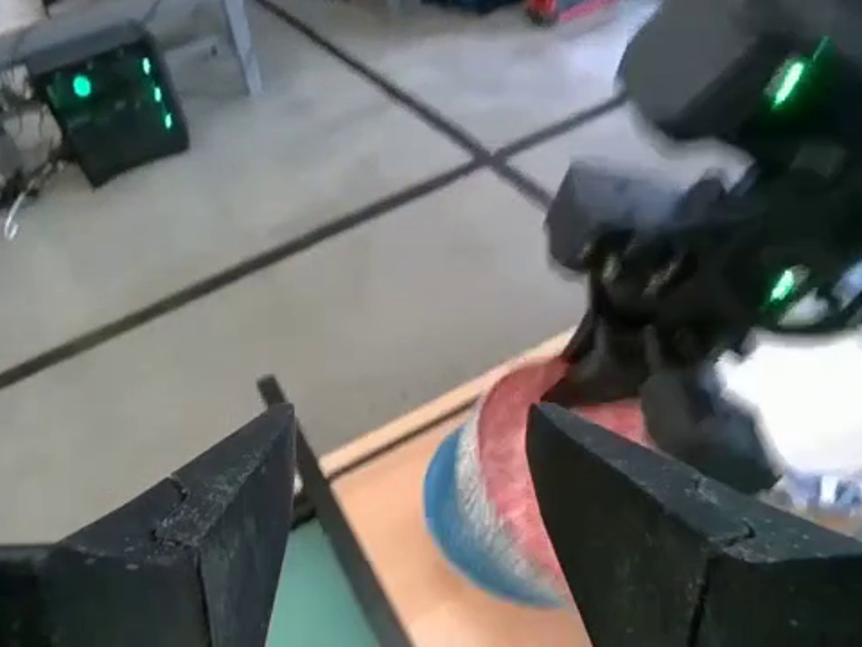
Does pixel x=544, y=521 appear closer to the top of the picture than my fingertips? no
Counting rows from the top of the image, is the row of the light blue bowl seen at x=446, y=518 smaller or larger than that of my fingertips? larger
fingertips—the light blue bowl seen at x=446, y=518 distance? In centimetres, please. 23.5cm
